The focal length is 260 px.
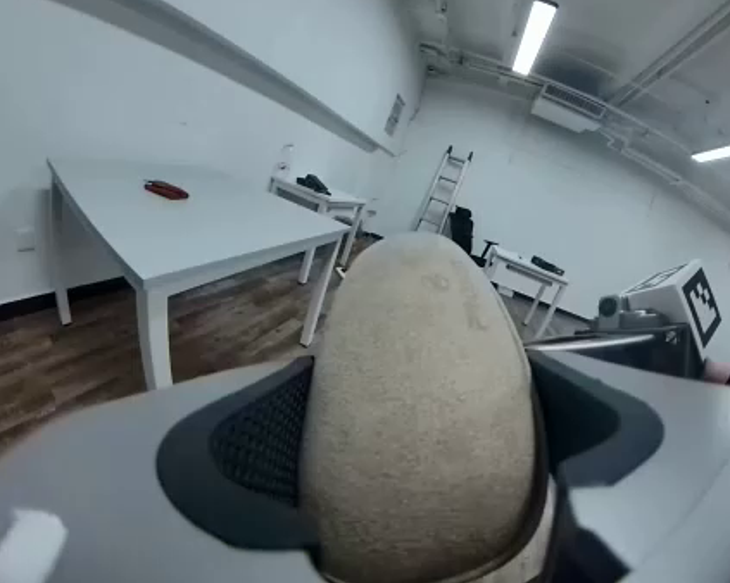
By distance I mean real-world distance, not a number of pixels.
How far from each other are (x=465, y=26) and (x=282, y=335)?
337.9 cm

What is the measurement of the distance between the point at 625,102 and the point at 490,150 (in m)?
1.905

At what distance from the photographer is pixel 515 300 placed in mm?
3078

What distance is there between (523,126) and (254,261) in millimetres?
3697

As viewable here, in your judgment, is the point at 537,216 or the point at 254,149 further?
the point at 537,216

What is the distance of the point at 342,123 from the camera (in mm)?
2140

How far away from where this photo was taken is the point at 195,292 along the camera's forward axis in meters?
1.633

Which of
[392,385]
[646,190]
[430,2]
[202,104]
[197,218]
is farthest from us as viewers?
[646,190]

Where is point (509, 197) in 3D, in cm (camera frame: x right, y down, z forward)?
(190.6, -121.9, 293.3)

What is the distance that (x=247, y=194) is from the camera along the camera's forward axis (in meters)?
1.167

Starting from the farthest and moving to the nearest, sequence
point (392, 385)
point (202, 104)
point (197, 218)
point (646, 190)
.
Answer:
point (646, 190) > point (202, 104) > point (197, 218) > point (392, 385)

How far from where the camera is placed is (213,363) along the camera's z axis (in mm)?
1250

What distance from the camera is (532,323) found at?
100.53 inches

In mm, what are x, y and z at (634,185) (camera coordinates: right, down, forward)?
(3701, -1333, 2200)

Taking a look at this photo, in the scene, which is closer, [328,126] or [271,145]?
[271,145]

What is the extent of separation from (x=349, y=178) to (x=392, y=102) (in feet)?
3.368

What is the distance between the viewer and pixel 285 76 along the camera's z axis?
4.322 ft

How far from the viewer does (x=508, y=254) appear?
2.151 metres

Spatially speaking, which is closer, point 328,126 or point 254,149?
point 254,149

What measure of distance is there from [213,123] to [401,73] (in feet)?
7.261

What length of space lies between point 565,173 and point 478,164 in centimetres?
123.3

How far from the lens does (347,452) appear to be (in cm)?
8.9

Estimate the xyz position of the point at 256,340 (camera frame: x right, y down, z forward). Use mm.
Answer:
(-607, 282, 1487)
